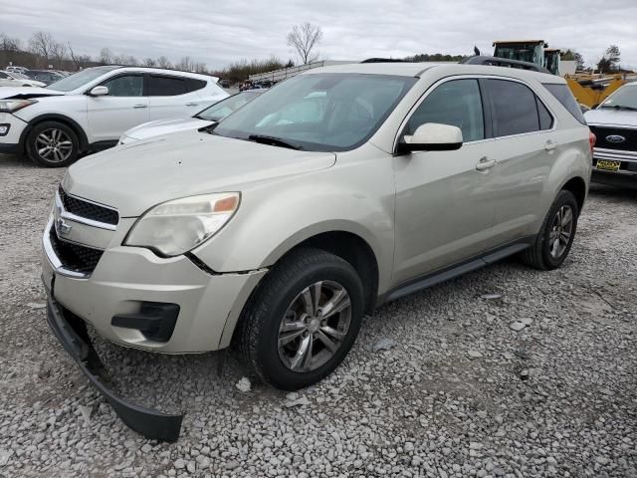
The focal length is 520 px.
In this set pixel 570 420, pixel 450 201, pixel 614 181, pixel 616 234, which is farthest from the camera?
pixel 614 181

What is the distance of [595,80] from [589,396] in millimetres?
16125

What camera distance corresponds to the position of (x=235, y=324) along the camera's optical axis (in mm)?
2344

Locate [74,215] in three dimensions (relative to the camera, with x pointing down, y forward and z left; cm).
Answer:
(-11, 244, 116)

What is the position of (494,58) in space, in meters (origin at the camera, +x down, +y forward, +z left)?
(-1.51, 4.31, -1.47)

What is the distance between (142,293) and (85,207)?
0.58 m

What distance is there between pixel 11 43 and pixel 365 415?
9167 centimetres

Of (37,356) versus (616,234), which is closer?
(37,356)

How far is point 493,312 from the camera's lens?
3760 mm

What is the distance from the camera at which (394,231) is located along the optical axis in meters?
2.86

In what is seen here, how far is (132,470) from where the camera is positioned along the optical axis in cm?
215

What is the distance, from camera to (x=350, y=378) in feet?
9.33

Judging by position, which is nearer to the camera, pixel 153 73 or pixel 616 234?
pixel 616 234

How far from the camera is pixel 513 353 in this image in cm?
320

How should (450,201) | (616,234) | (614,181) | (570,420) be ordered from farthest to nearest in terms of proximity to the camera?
1. (614,181)
2. (616,234)
3. (450,201)
4. (570,420)

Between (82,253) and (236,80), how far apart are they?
188 ft

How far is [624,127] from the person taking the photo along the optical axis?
24.2 feet

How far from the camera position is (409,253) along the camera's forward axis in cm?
302

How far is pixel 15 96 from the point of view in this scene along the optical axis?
789 cm

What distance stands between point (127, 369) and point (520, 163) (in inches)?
115

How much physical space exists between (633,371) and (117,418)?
113 inches

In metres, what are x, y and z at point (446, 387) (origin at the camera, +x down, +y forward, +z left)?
(0.81, 2.81, -0.70)

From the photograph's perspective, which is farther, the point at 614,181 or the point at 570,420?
the point at 614,181
